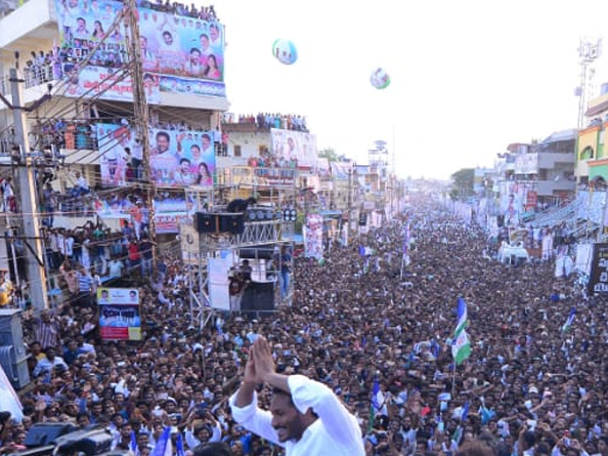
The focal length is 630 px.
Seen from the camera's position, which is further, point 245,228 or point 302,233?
point 302,233

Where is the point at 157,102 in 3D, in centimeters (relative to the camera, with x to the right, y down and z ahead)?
(-607, -525, 2840)

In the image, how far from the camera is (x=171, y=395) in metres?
9.60

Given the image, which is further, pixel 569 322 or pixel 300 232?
pixel 300 232

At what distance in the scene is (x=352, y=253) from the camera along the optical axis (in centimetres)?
3210

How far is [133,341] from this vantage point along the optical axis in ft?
45.0

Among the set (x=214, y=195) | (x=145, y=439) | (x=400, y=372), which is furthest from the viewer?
(x=214, y=195)

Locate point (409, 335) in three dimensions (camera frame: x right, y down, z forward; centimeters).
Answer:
(237, 238, 1357)

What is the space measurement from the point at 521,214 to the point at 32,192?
3449cm

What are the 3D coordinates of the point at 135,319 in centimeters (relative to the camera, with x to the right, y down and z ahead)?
(-338, 190, 1343)

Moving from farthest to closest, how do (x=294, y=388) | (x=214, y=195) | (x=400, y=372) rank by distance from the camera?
(x=214, y=195)
(x=400, y=372)
(x=294, y=388)

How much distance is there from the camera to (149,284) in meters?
20.3

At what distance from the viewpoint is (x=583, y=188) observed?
41.5 metres

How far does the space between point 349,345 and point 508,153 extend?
62.7 m

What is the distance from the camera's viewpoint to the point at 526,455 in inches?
282

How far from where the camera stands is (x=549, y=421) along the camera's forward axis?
785 centimetres

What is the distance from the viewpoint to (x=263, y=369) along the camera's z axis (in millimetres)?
3434

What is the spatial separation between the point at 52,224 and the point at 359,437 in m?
21.3

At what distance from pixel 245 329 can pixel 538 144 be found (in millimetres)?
43245

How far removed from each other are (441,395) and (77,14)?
23.6 metres

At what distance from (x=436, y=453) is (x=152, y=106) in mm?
24611

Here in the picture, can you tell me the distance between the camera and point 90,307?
16.4 metres
